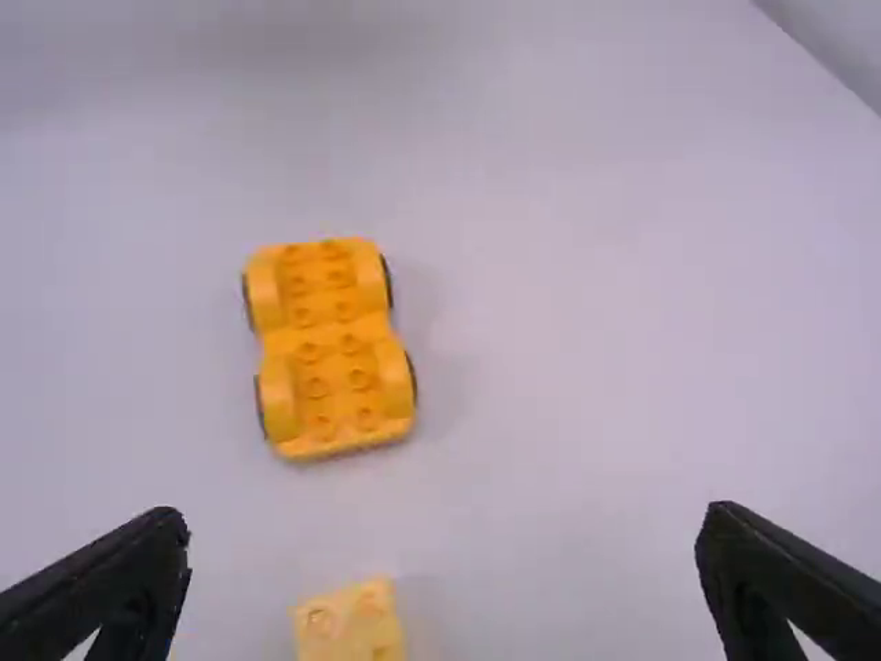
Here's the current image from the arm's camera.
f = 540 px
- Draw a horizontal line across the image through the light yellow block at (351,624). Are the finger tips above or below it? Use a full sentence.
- In the image, the finger tips are above the light yellow block at (351,624).
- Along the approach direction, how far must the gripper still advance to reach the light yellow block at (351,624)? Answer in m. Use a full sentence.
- Looking down the gripper's axis, the fingertips are behind the light yellow block at (351,624) by 0.042 meters.
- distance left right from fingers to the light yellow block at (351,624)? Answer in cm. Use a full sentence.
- In the left-right direction, the light yellow block at (351,624) is displaced from the claw by 2.9 centimeters to the left.
